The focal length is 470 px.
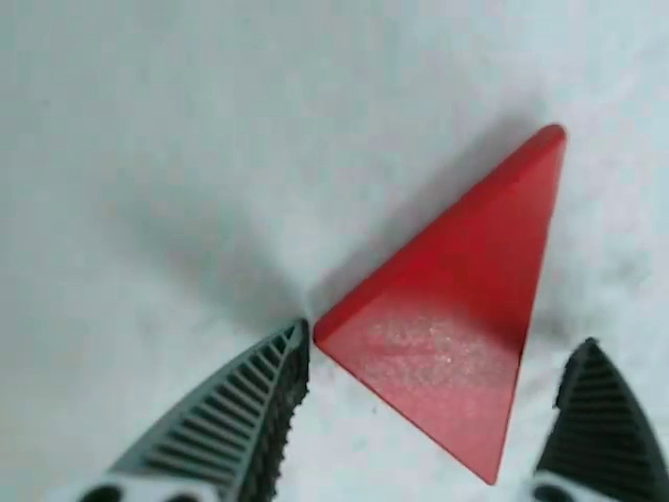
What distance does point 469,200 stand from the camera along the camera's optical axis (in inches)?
4.00

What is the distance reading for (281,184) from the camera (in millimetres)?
101

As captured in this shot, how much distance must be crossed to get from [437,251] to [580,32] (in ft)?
0.164

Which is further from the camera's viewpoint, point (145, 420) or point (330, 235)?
point (145, 420)

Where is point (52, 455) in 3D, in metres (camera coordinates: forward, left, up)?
(0.134, 0.080, -0.058)

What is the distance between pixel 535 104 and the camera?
0.311 ft

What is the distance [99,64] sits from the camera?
0.091 m

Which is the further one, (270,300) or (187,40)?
(270,300)

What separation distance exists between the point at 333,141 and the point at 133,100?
0.041m

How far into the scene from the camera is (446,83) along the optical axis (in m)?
0.093

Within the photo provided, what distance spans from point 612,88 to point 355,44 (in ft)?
0.168

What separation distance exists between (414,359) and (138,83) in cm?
8.6

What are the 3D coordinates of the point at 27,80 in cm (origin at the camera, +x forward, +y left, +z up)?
(9.2, 6.0, 3.4)

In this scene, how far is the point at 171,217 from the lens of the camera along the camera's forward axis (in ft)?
0.342

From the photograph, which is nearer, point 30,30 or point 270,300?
point 30,30

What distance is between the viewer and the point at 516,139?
0.320 ft

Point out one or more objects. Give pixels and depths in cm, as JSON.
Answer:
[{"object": "white counter", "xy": [157, 126], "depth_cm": 9.6}]

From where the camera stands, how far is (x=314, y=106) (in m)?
0.095
